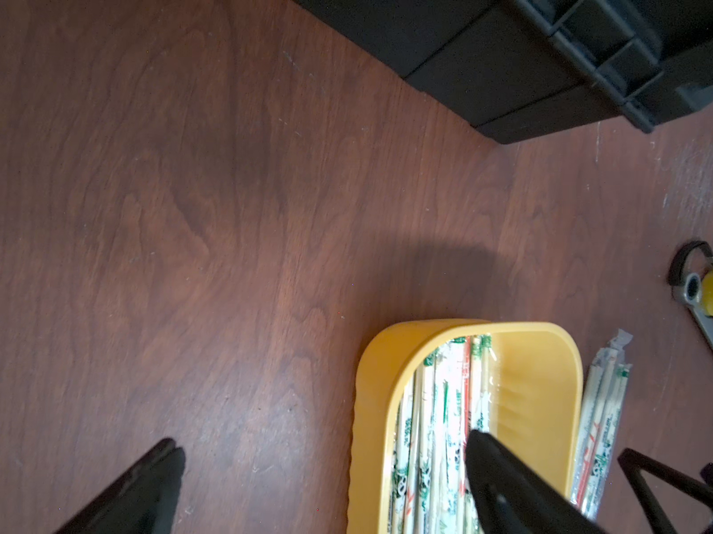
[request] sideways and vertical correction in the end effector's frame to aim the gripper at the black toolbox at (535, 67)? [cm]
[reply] right: 11.1, then up: 10.7
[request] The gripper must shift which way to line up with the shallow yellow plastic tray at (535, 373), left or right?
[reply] right
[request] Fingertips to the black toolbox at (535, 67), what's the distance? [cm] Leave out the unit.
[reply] 20.0
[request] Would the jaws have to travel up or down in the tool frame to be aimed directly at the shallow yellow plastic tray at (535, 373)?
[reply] down
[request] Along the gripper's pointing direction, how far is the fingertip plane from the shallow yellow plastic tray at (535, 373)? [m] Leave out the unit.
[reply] 0.117
